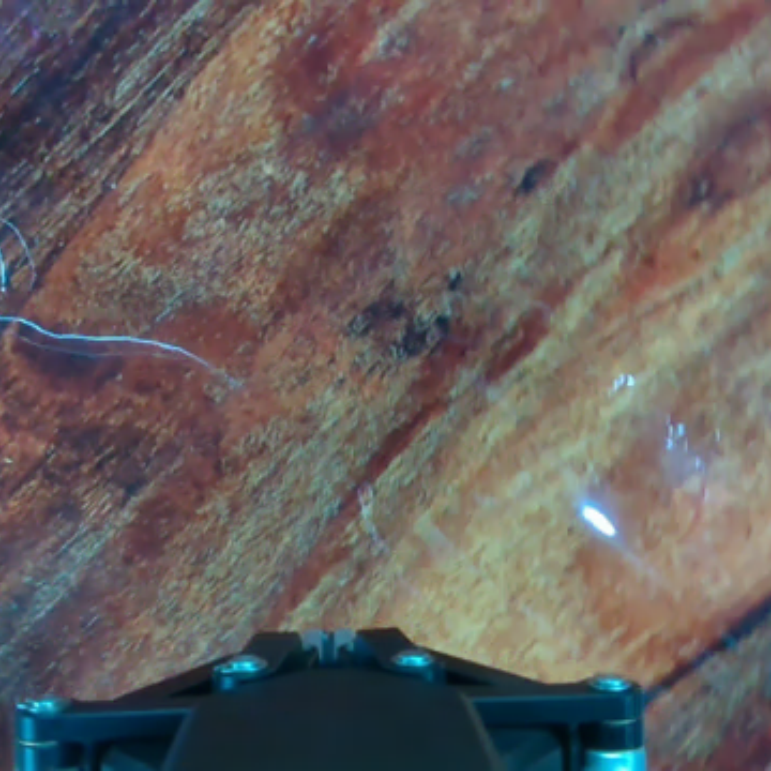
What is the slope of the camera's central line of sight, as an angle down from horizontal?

85 deg.

